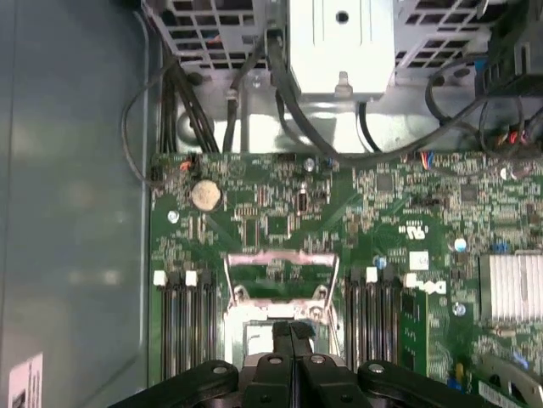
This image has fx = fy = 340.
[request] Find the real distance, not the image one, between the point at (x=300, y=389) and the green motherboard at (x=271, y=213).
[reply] 0.135 m
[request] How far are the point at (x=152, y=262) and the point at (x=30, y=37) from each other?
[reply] 0.149 m
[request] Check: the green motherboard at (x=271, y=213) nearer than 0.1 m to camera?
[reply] No
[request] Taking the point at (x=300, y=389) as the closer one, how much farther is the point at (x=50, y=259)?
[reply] 0.024 m
